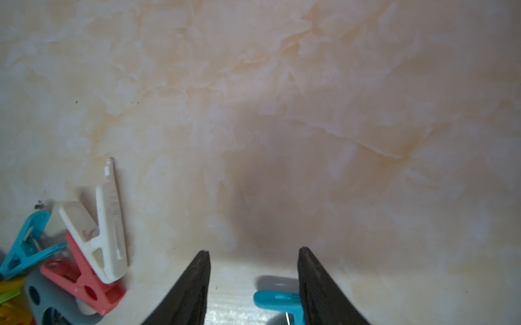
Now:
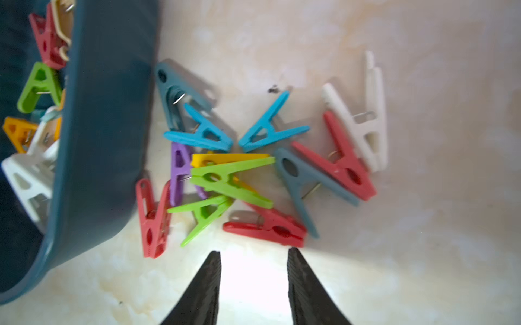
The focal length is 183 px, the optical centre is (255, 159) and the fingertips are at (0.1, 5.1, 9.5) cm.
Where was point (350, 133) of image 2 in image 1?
[82, 251]
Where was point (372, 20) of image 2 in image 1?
[113, 129]
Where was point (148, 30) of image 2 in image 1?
out of view
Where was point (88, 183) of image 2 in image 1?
out of view
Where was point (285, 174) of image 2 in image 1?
[31, 303]
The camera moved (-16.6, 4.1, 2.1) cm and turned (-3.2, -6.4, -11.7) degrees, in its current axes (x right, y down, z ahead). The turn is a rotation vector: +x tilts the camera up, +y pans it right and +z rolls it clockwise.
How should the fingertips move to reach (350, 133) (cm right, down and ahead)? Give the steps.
Same point in image 1: (82, 251)
Lens distortion: small
Without the rotation = (82, 251) rotated by (3.2, 6.4, 11.7) degrees = (108, 200)
Shift in x = 108 - 350 = -242 px
Pixels from centre = 108 - 255 = -147 px
Depth = (focal length * move right - pixels from centre * move ahead) / shift = (183 * (-16.6) - (-147) * 2.1) / (-242) = (-3037.8 - (-308.7)) / (-242) = -2729.1 / (-242) = 11.3 cm
Right of the camera = (x - centre x) * depth / focal length = (350 - 255) * 11.3 / 183 = 5.9 cm
Down from the camera = (y - centre y) * depth / focal length = (133 - 159) * 11.3 / 183 = -1.6 cm
Offset = (right, down, depth) - fingertips = (5.9, -1.6, 11.3) - (0.1, 5.1, 9.5) = (5.8, -6.7, 1.8) cm
Between the fingers? no
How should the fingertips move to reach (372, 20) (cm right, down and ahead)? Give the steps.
Same point in image 1: (113, 129)
Lens distortion: small
Without the rotation = (113, 129) rotated by (3.2, 6.4, 11.7) degrees = (151, 96)
Shift in x = 151 - 372 = -221 px
Pixels from centre = 151 - 255 = -104 px
Depth = (focal length * move right - pixels from centre * move ahead) / shift = (183 * (-16.6) - (-104) * 2.1) / (-221) = (-3037.8 - (-218.4)) / (-221) = -2819.4 / (-221) = 12.8 cm
Right of the camera ≈ 8.2 cm
Down from the camera ≈ -9.1 cm
Offset = (right, down, depth) - fingertips = (8.2, -9.1, 12.8) - (0.1, 5.1, 9.5) = (8.1, -14.2, 3.3) cm
Between the fingers? no
